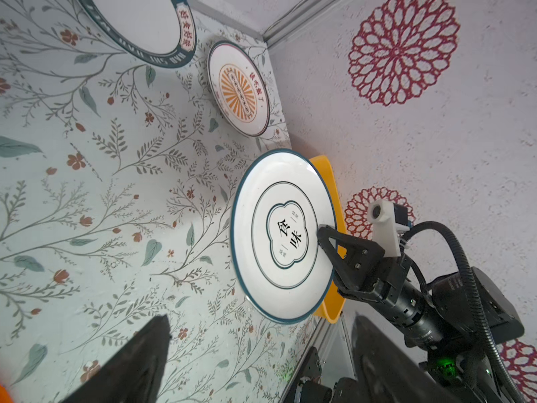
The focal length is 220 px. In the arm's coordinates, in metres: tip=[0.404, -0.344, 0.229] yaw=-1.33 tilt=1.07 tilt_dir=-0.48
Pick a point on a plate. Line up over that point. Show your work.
Plate: pixel (280, 237)
Where the gripper would land: (88, 291)
Gap right in the picture ≈ 0.137 m
Gap up in the picture ≈ 0.052 m
Picture right, in the arm's axes = (cos(yaw), sin(yaw)) = (cos(-1.33), sin(-1.33)) = (0.238, -0.971)
Picture up, in the arm's axes = (-sin(yaw), cos(yaw)) = (0.971, 0.238)
Move = gap right * picture right + gap up * picture up = 0.137 * (0.238, -0.971) + 0.052 * (0.971, 0.238) = (0.083, -0.121) m
New position = tip + move = (0.404, -0.344) + (0.083, -0.121) = (0.487, -0.465) m
Length of the move = sqrt(0.083^2 + (-0.121)^2) = 0.147 m
Lined up before moving (within 0.02 m)? 0.147 >= 0.02, so no
